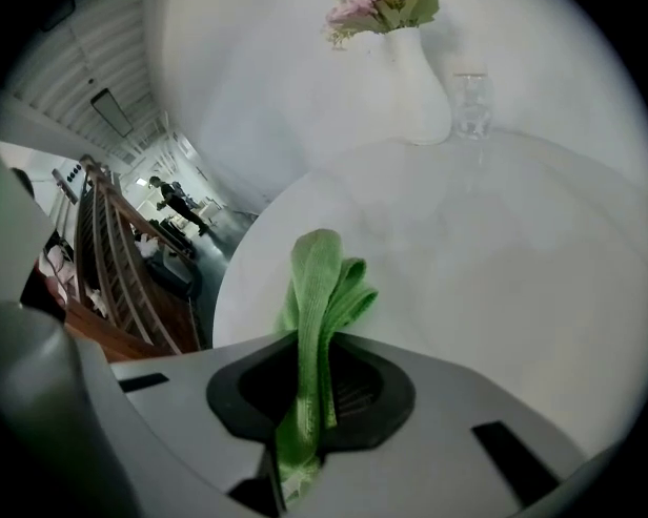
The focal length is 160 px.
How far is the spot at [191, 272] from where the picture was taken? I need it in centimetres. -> 163.7 cm
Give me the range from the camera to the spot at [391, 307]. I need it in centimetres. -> 11.0 cm
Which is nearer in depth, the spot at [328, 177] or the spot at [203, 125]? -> the spot at [328, 177]
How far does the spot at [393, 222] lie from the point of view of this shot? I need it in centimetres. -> 15.6 cm
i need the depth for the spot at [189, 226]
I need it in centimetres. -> 314.6 cm
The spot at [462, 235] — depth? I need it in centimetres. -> 11.5 cm
